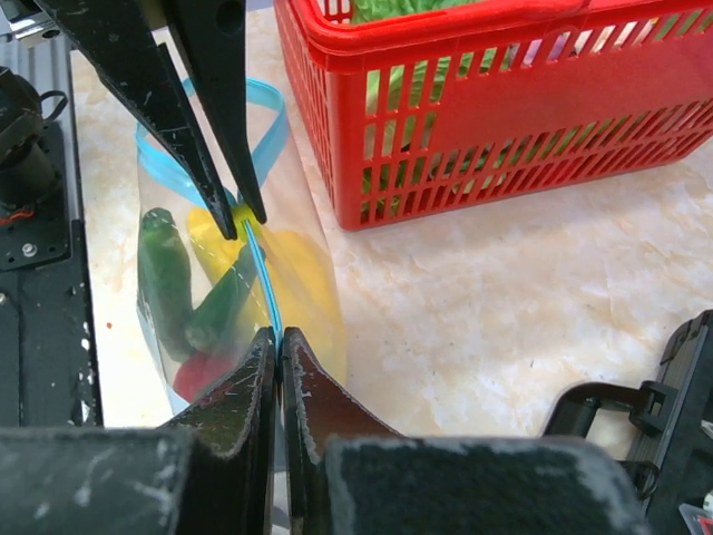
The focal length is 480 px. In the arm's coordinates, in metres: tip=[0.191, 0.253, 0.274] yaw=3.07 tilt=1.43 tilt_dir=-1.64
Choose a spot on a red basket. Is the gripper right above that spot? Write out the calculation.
Red basket: at (640, 73)
Spot straight below the gripper: (291, 477)
Error right in the image ≈ 0.254 m
Error up in the image ≈ 0.246 m
Image right, in the arm's axes = (cos(yaw), sin(yaw)) = (cos(3.07), sin(3.07)) = (-0.997, 0.072)
Image up, in the arm's axes = (-sin(yaw), cos(yaw)) = (-0.072, -0.997)
Move = error right × image right + error up × image up = 0.254 × (-0.997, 0.072) + 0.246 × (-0.072, -0.997) = (-0.271, -0.227) m
Target = tip + move = (0.191, 0.253) + (-0.271, -0.227) = (-0.080, 0.026) m
Distance to move = √((-0.271)² + (-0.227)²) = 0.354 m
Lined up (within 0.02 m)? 0.354 ≥ 0.02, so no
